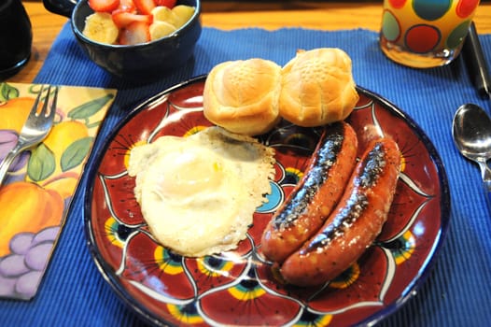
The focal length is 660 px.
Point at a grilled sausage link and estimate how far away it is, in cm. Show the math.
Position in the image: (349, 219)
Endpoints: (304, 284), (398, 148)
Apparent size = √((398 − 304)² + (284 − 148)²) = 165 px
Physical size ≈ 10.8 cm
Distance = focal length × physical size ÷ apparent size = 660 × 10.8 ÷ 165 = 43.2 cm
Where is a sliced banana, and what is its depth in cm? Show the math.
Position in the image: (101, 28)
Endpoints: (85, 19), (117, 37)
Apparent size = √((117 − 85)² + (37 − 19)²) = 37 px
Physical size ≈ 3.2 cm
Distance = focal length × physical size ÷ apparent size = 660 × 3.2 ÷ 37 = 57.1 cm
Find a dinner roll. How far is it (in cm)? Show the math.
Position in the image: (317, 88)
Endpoints: (290, 121), (344, 52)
Apparent size = √((344 − 290)² + (121 − 52)²) = 88 px
Physical size ≈ 6.7 cm
Distance = focal length × physical size ÷ apparent size = 660 × 6.7 ÷ 88 = 50.2 cm
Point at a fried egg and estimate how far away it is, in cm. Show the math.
Position in the image: (201, 188)
Endpoints: (139, 203), (273, 169)
Apparent size = √((273 − 139)² + (203 − 169)²) = 138 px
Physical size ≈ 10.1 cm
Distance = focal length × physical size ÷ apparent size = 660 × 10.1 ÷ 138 = 48.3 cm
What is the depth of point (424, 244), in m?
0.45
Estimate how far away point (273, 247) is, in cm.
43.1
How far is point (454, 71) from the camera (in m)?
0.61
